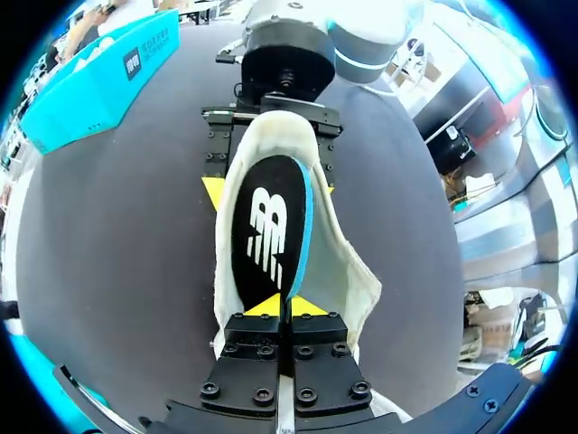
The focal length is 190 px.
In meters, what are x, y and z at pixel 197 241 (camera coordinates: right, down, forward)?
(-0.091, 0.020, 0.178)

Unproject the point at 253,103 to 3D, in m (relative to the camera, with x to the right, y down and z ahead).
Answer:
(-0.032, -0.111, 0.153)

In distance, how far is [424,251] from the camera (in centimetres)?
24.7

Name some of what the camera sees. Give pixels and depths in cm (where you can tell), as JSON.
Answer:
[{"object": "insole", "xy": [266, 227], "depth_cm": 11.4}, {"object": "shoe", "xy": [348, 281]}]

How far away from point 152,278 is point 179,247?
46 millimetres

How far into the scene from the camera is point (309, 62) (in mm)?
96

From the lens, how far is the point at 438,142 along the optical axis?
1.344 meters

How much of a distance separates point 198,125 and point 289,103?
149mm

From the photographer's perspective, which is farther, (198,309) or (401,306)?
(401,306)

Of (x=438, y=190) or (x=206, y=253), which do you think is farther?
(x=438, y=190)

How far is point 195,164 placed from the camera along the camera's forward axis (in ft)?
0.665

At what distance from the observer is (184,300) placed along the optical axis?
0.515 feet

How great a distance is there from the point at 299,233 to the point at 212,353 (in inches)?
6.07

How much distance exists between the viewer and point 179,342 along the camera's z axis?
141mm

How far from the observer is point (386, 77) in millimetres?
1396

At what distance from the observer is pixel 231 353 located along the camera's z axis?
0.063 m

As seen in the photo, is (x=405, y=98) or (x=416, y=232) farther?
(x=405, y=98)

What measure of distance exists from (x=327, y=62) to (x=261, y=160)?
0.084 metres
